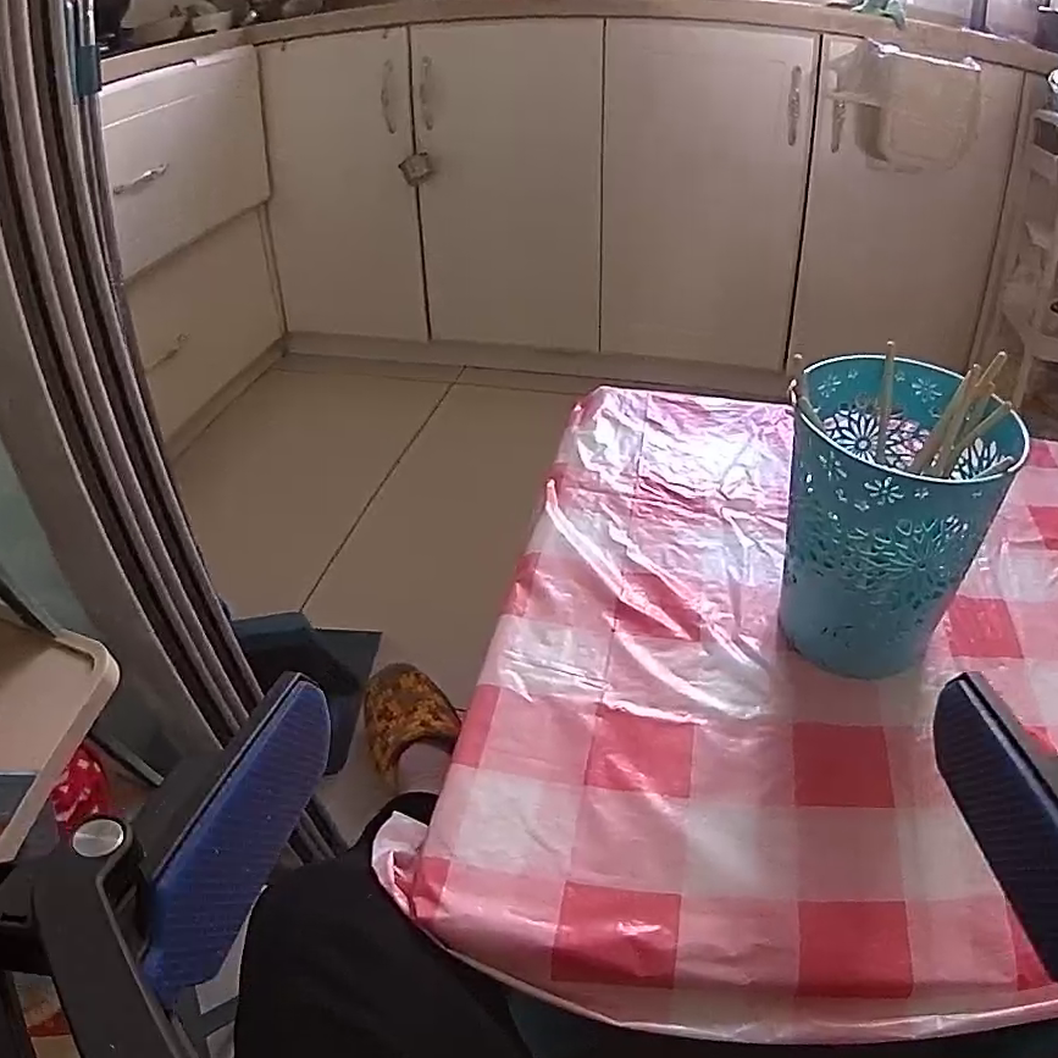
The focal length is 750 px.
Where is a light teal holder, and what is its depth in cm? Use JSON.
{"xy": [890, 531], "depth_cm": 35.3}
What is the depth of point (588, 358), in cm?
152.3
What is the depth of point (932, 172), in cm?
116.5
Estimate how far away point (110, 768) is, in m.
0.401
